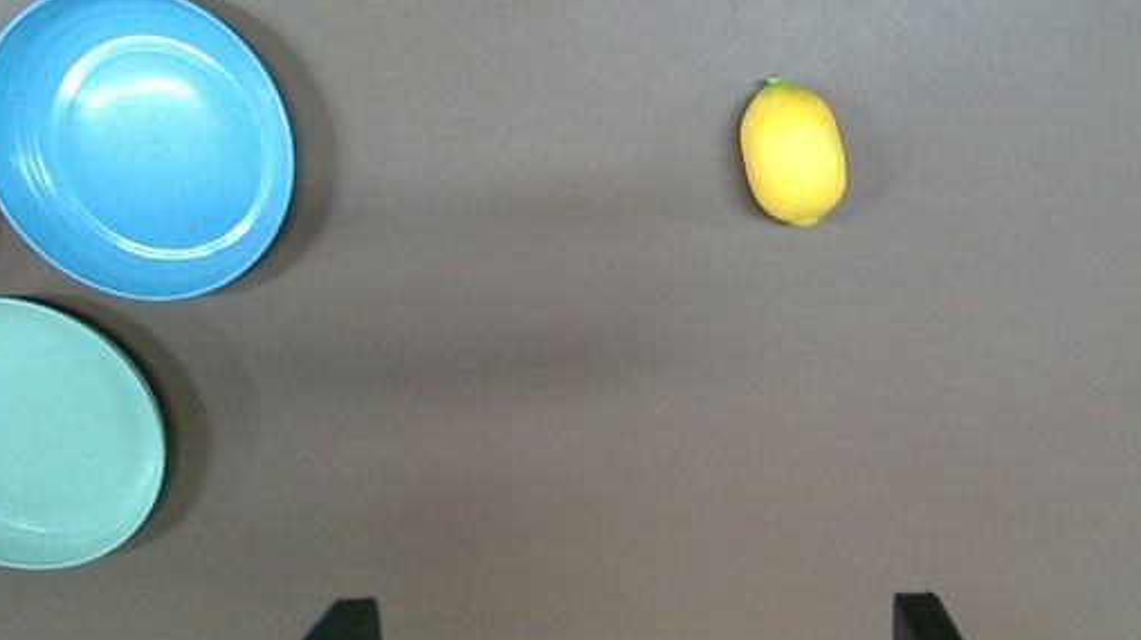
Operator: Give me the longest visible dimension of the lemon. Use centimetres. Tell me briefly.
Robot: Roughly 9.3 cm.
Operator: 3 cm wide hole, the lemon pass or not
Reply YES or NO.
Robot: NO.
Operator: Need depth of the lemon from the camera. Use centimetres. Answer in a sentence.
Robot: I'd estimate 51.3 cm.
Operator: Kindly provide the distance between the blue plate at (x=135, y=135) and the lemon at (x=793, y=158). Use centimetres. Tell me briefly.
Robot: Best guess: 42.4 cm.
